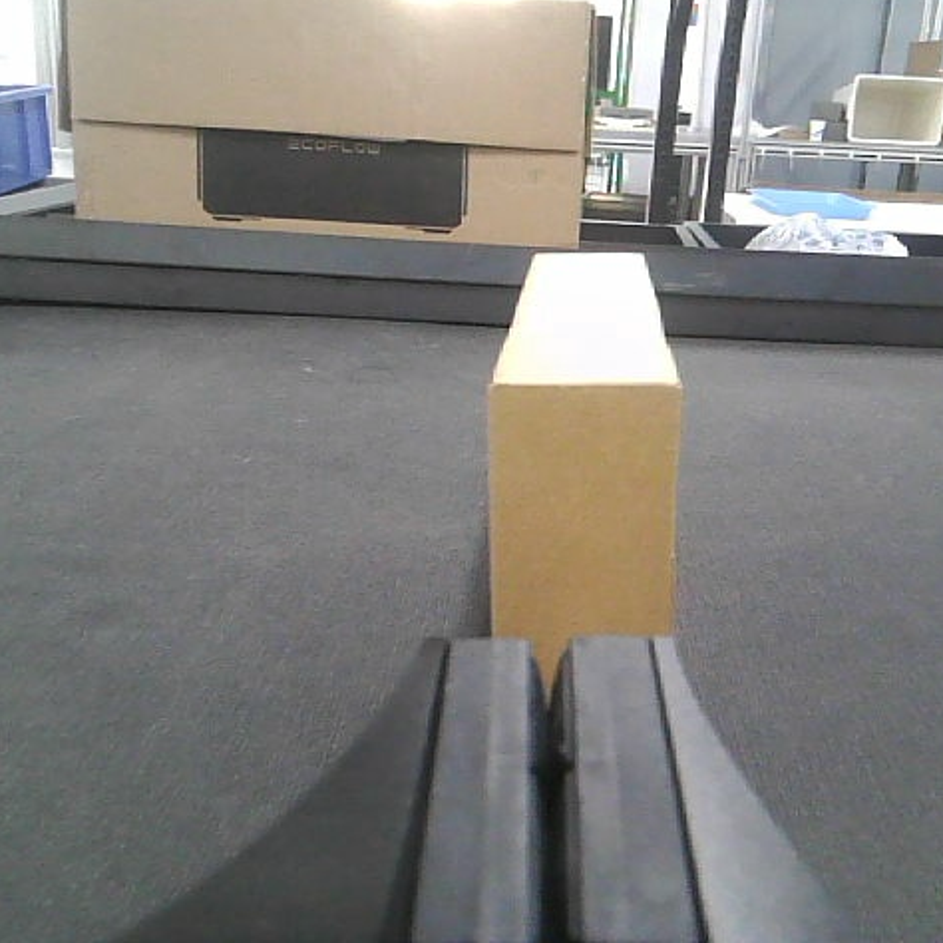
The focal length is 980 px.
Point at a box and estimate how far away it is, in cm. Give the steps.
Position in the image: (369, 112)
Edge pixels: (74, 95), (585, 124)
Size in pixels = √((585 - 74)² + (124 - 95)²) = 512 px
Real size ≈ 47.7 cm
Depth = focal length × real size / size in pixels = 980 × 47.7 / 512 = 91.3 cm
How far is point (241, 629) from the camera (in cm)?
42.6
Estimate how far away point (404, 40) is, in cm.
90.1
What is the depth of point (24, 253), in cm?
91.8
